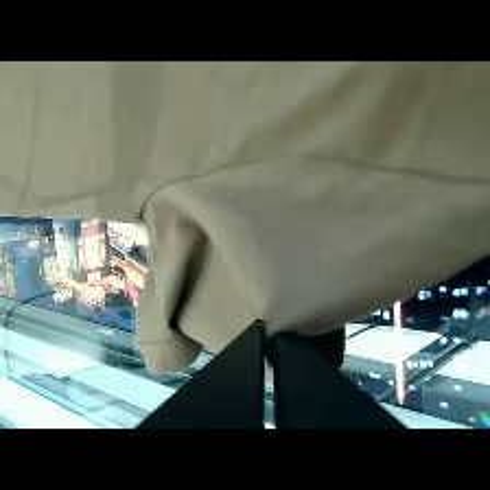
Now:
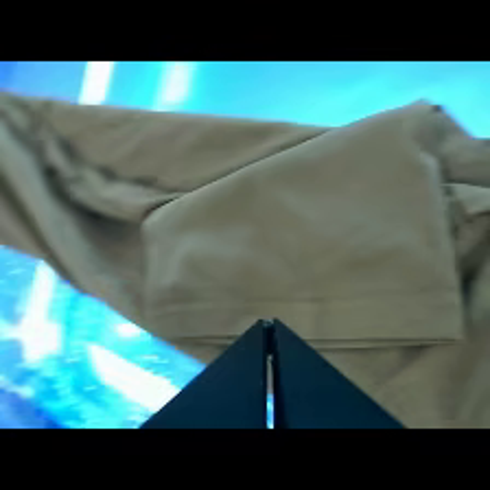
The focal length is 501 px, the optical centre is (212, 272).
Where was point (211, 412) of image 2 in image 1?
on the gripper
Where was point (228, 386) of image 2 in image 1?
on the gripper
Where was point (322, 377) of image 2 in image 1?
on the gripper
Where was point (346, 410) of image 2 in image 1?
on the gripper
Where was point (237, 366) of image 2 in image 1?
on the gripper
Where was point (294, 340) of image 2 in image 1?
on the gripper
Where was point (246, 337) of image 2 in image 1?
on the gripper
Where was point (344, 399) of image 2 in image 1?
on the gripper
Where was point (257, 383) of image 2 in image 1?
on the gripper
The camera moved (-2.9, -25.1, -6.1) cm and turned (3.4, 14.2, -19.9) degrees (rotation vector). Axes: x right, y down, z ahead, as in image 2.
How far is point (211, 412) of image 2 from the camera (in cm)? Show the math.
Match in image 1: it moves with the camera, so can't triangulate
Estimated depth ~ 10.5 cm
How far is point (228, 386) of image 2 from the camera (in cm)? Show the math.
Match in image 1: it moves with the camera, so can't triangulate
Estimated depth ~ 11.6 cm
